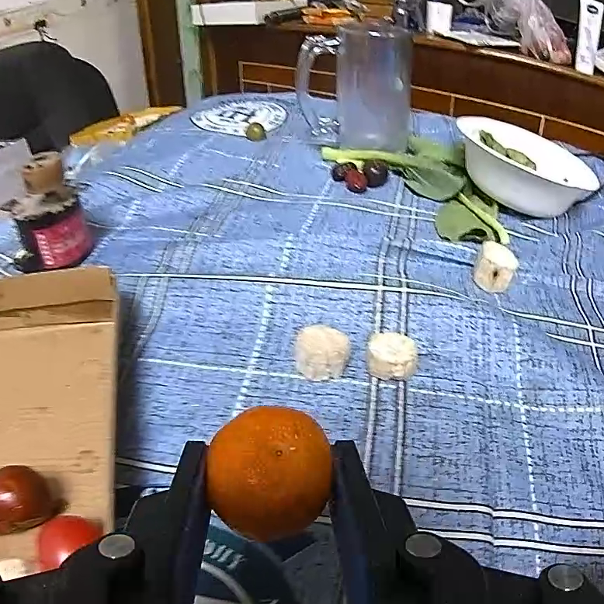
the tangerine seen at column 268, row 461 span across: 1.1 inches
